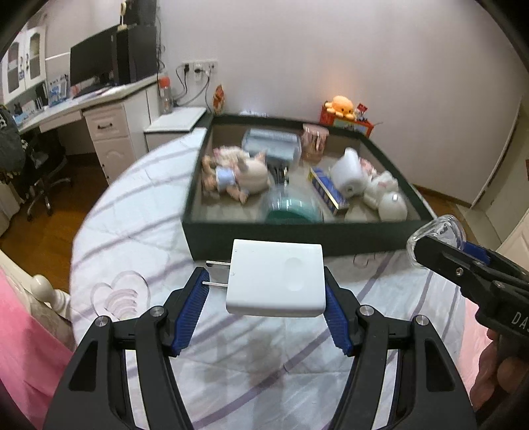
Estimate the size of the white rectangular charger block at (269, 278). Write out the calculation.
Real size ~ 4.8 cm
Endpoints: (228, 276), (324, 282)
Size in the image = sqrt((324 - 228)**2 + (282 - 276)**2) = 96 px
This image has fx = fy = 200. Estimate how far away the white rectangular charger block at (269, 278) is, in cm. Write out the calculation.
Depth = focal length * real size / size in the image = 200 * 4.8 / 96 = 10.0 cm
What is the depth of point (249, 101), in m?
1.222
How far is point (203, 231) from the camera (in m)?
0.153
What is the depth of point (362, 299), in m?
0.170
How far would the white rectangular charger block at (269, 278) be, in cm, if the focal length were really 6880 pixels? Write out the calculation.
Depth = focal length * real size / size in the image = 6880 * 4.8 / 96 = 344.0 cm
